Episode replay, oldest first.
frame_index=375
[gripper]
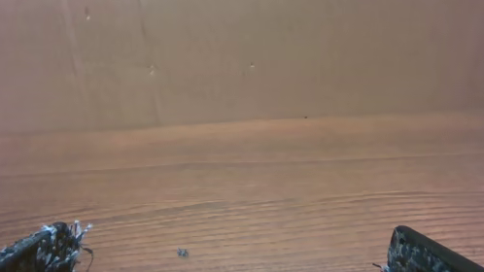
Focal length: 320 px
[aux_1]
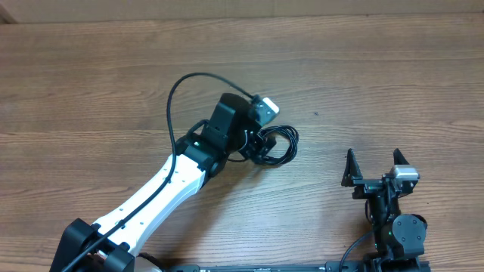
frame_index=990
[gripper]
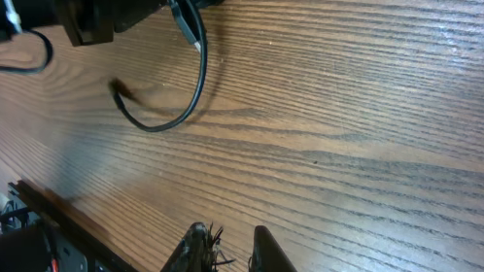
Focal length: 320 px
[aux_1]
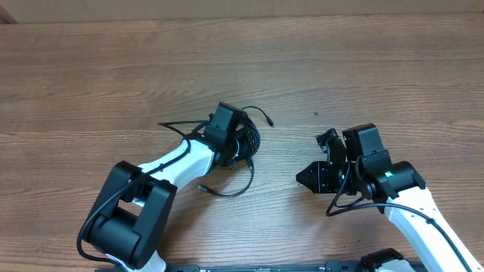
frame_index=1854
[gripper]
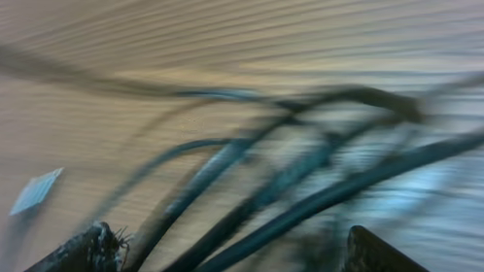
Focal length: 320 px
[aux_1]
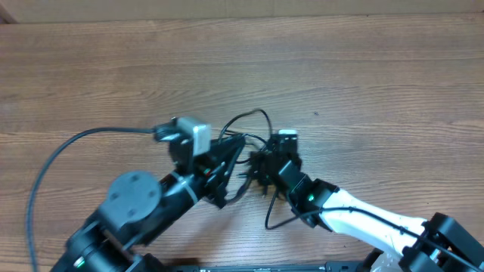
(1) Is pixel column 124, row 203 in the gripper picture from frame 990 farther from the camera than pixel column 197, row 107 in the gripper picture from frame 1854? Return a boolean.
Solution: true
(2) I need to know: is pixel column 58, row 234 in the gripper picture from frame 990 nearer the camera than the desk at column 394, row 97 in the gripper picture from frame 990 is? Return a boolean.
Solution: false
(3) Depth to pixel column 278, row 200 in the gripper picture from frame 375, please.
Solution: approximately 0.406 metres
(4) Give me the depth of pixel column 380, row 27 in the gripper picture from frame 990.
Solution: approximately 0.171 metres
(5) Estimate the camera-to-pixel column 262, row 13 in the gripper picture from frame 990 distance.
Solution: approximately 0.211 metres
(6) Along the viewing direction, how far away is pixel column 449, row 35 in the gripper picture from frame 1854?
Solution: approximately 0.160 metres
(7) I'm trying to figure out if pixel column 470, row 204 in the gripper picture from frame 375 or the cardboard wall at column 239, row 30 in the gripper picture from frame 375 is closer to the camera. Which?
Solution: pixel column 470, row 204 in the gripper picture from frame 375
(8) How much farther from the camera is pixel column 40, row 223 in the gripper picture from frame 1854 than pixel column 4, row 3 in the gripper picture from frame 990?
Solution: 0.049 metres
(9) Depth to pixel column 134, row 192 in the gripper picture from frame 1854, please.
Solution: approximately 0.187 metres
